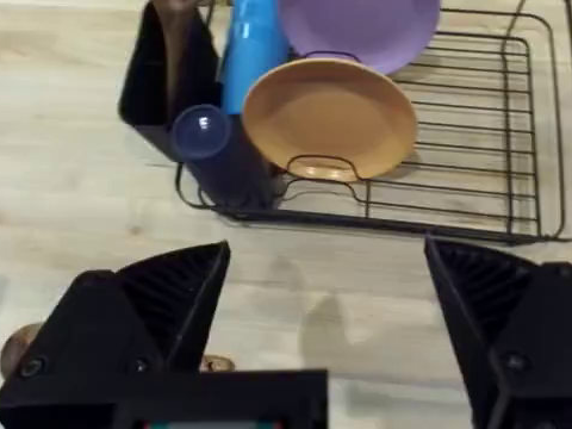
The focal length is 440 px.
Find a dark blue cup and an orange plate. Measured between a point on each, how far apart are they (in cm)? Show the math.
Dark blue cup: pixel (215, 150), depth ~ 36.1 cm
Orange plate: pixel (328, 119), depth ~ 45.1 cm
Difference in the image plane ~ 10.5 cm
Depth difference = 45.1 - 36.1 = 9.0 cm
Straight-line distance = sqrt(difference in the image plane**2 + depth difference**2) = sqrt(10.5**2 + 9.0**2) = 13.8 cm
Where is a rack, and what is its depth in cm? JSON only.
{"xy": [495, 179], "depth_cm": 52.0}
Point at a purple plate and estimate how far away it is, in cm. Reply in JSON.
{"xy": [365, 24], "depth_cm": 49.5}
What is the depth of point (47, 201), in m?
0.527
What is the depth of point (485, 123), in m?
0.544
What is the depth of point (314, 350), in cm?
46.8
